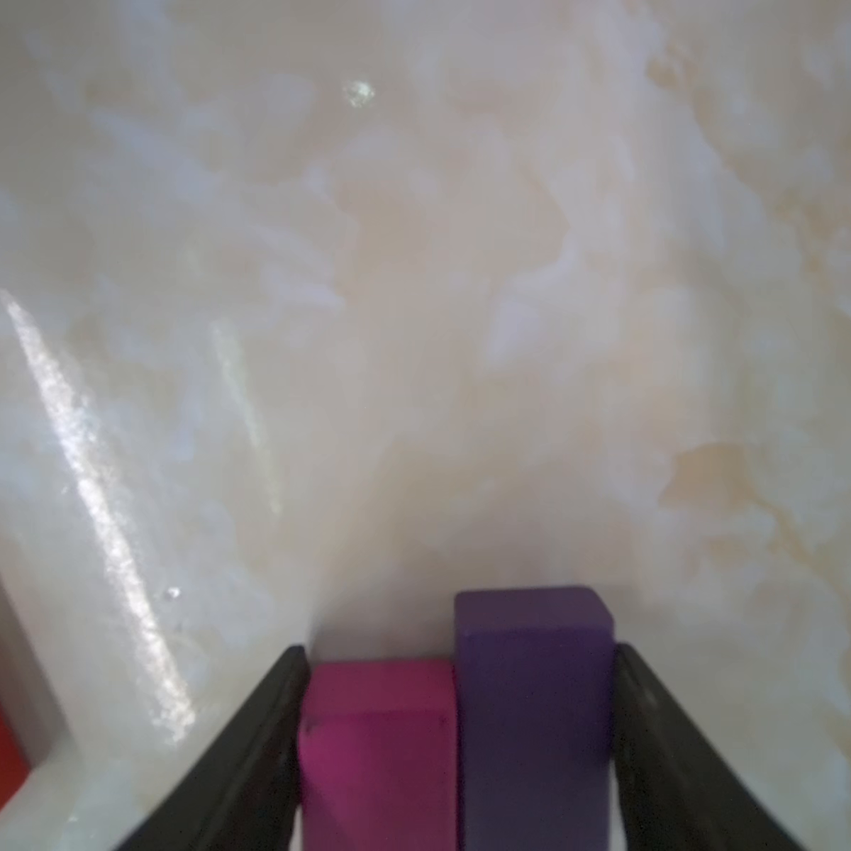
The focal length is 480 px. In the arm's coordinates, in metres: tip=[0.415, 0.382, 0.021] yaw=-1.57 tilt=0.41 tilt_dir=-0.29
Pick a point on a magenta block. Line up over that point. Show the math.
Magenta block: pixel (376, 736)
Spot straight below the gripper: (458, 680)
Offset right in the picture ≈ -0.016 m
Offset up in the picture ≈ -0.002 m
Picture right, in the arm's axes = (cos(yaw), sin(yaw)) = (cos(-1.57), sin(-1.57)) = (0.001, -1.000)
Picture up, in the arm's axes = (-sin(yaw), cos(yaw)) = (1.000, 0.001)
Move = offset right × picture right + offset up × picture up = -0.016 × (0.001, -1.000) + (-0.002) × (1.000, 0.001) = (-0.002, 0.016) m
Goal = tip + move = (0.415, 0.382) + (-0.002, 0.016) = (0.413, 0.398) m
Length of the move = √((-0.002)² + 0.016²) = 0.016 m
Lined up already (within 0.02 m)? 0.016 < 0.02, so yes
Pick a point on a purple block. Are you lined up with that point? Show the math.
Purple block: pixel (531, 699)
Spot straight below the gripper: (458, 680)
Offset right in the picture ≈ 0.012 m
Offset up in the picture ≈ 0.002 m
Picture right, in the arm's axes = (cos(yaw), sin(yaw)) = (cos(-1.57), sin(-1.57)) = (0.001, -1.000)
Picture up, in the arm's axes = (-sin(yaw), cos(yaw)) = (1.000, 0.001)
Move = offset right × picture right + offset up × picture up = 0.012 × (0.001, -1.000) + 0.002 × (1.000, 0.001) = (0.002, -0.012) m
Goal = tip + move = (0.415, 0.382) + (0.002, -0.012) = (0.417, 0.370) m
Length of the move = √(0.002² + (-0.012)²) = 0.012 m
Lined up (within 0.02 m)? 0.012 < 0.02, so yes
